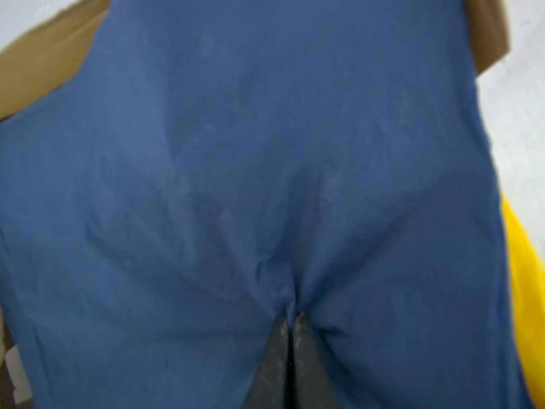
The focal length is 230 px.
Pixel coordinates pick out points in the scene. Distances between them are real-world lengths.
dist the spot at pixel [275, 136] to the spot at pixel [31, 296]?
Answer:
around 0.158m
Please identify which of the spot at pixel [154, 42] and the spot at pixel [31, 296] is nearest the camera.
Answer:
the spot at pixel [154, 42]
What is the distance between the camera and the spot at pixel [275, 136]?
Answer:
around 0.093m
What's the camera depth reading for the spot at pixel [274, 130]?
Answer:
around 0.093m
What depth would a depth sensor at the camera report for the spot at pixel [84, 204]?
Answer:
around 0.124m
